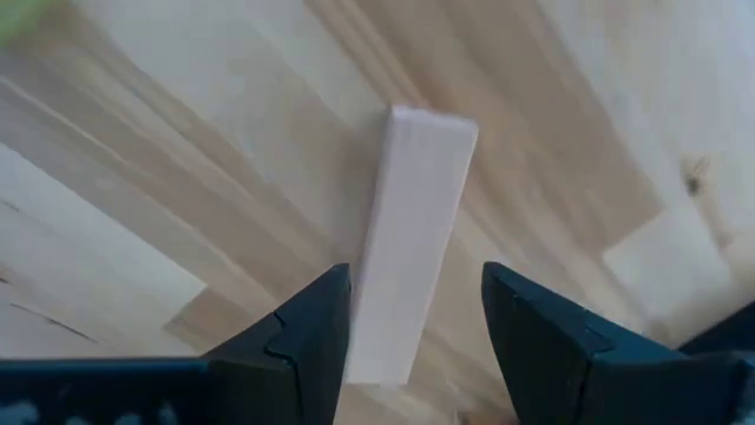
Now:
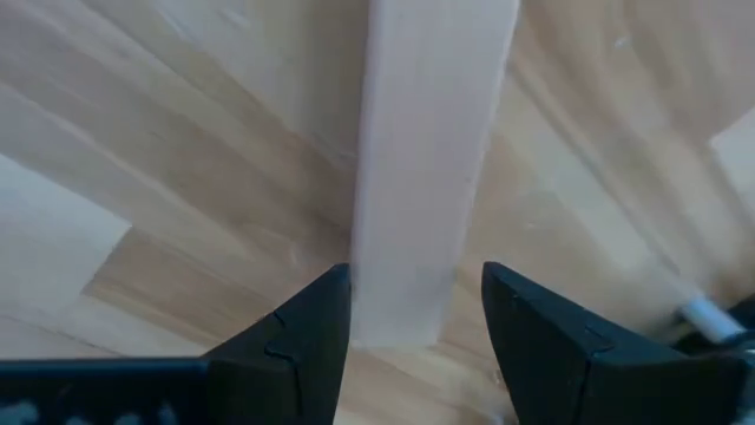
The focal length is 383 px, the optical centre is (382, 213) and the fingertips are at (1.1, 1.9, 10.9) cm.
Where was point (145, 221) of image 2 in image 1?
[217, 283]
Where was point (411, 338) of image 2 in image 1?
[389, 374]
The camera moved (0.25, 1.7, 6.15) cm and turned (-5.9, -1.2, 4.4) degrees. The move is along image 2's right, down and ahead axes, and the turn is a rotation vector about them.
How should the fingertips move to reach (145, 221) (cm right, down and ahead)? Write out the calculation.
Same point in image 1: (217, 283)
Lens distortion: small
With the camera's turn undone = (217, 283) rotated by (5.9, 1.2, -4.4) degrees = (233, 254)
Shift in x = 233 - 145 = 88 px
Pixels from centre = 233 - 382 = -149 px
Depth = (focal length * move right - pixels from centre * move ahead) / shift = (383 * 0.25 - (-149) * 6.15) / 88 = (95.75 - (-916.35)) / 88 = 1012.1 / 88 = 11.5 cm
Right of the camera = (x - centre x) * depth / focal length = (145 - 382) * 11.5 / 383 = -7.1 cm
Down from the camera = (y - centre y) * depth / focal length = (221 - 213) * 11.5 / 383 = 0.2 cm
Offset = (right, down, depth) - fingertips = (-7.1, 0.2, 11.5) - (1.1, 1.9, 10.9) = (-8.2, -1.7, 0.6) cm
Would closing now pinch that exact spot? no
